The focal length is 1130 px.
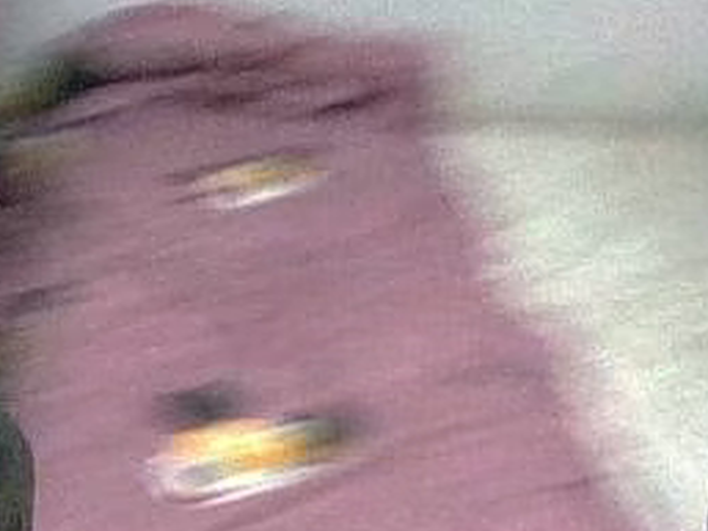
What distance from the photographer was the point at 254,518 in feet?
2.371

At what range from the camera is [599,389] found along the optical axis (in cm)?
92.1

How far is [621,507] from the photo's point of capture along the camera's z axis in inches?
30.21

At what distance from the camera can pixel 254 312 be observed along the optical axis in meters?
0.956

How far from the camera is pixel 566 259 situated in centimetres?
114.3

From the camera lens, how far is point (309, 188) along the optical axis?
3.884 ft

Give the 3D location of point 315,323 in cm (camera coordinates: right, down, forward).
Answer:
(-3.3, 5.0, 94.3)

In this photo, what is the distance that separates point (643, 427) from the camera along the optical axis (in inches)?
34.40

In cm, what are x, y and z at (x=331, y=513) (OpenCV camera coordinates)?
(-1.5, 16.5, 73.3)

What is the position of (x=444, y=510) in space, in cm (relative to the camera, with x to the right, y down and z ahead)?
(6.0, 16.5, 74.1)

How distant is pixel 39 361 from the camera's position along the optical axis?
0.880 metres

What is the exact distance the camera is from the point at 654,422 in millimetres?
879
